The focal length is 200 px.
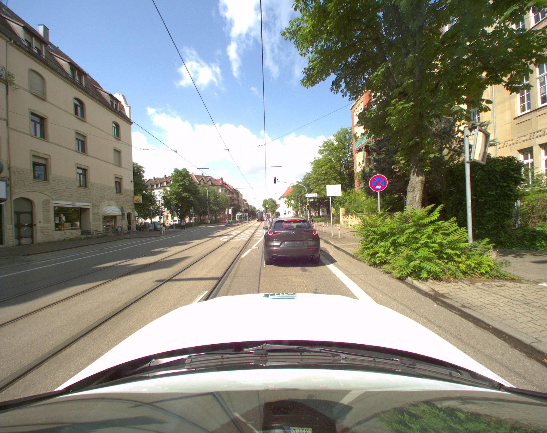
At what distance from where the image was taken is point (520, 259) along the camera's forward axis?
550cm

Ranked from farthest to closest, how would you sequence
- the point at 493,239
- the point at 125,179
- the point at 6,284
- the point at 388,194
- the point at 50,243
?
the point at 125,179 → the point at 50,243 → the point at 388,194 → the point at 493,239 → the point at 6,284

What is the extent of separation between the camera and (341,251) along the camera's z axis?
29.8ft

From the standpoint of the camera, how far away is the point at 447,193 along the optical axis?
8230 millimetres

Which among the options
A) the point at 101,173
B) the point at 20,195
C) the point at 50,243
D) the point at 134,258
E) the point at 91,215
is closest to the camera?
the point at 134,258

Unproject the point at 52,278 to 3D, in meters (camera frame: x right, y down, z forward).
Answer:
(-6.76, 1.87, 6.16)

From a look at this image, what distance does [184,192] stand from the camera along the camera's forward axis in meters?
45.3

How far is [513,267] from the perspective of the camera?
16.0 feet

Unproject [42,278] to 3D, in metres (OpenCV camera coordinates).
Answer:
(-7.17, 1.91, 6.25)

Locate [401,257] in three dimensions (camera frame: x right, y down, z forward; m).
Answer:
(3.27, 1.09, 5.39)

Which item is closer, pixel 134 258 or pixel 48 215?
pixel 134 258

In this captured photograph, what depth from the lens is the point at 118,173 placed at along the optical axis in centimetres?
2596

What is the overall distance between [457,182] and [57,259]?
19.0m

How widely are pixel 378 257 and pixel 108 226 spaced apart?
32.2 m

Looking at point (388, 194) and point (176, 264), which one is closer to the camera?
point (176, 264)

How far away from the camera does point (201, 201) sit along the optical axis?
53478 millimetres

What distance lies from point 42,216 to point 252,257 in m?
20.5

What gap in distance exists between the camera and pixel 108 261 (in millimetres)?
8666

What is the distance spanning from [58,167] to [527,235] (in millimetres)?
30581

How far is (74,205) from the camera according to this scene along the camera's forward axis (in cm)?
1953

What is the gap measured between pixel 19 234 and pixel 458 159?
1209 inches

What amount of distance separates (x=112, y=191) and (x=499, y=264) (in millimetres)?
32170
